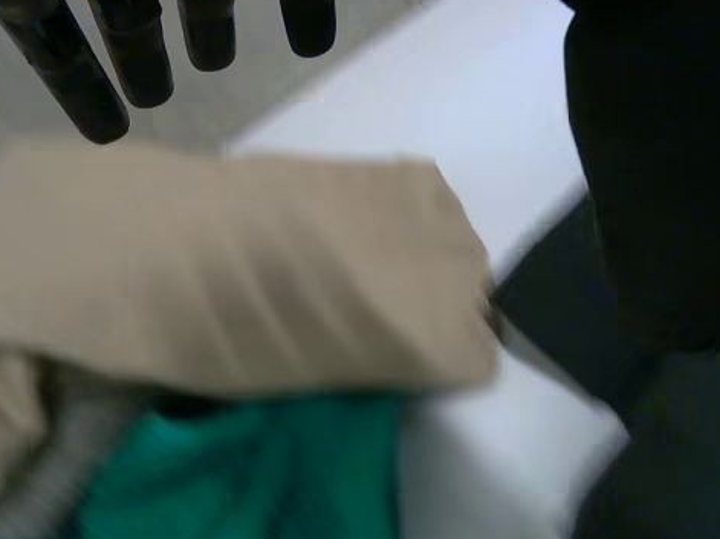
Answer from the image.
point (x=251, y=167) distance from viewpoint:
330 millimetres
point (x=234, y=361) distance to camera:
243 millimetres
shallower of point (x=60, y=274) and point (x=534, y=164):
Point (x=60, y=274)
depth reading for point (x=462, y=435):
256 millimetres
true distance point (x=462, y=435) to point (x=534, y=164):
193 millimetres
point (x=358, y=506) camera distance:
235 millimetres
